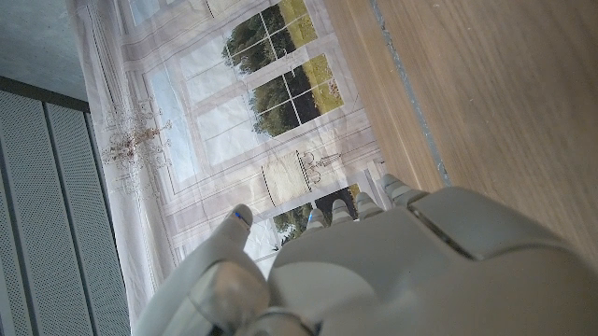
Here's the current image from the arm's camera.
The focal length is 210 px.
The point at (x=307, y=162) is 7.2 inches above the table.
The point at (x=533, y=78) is 0.0 inches above the table.
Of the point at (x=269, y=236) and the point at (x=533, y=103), the point at (x=533, y=103) is lower.
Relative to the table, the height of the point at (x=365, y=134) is 0.8 inches.
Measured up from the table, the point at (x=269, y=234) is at 13.3 inches.
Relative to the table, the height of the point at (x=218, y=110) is 15.1 inches.
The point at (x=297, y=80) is 5.4 inches above the table.
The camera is 5.1 inches above the table.
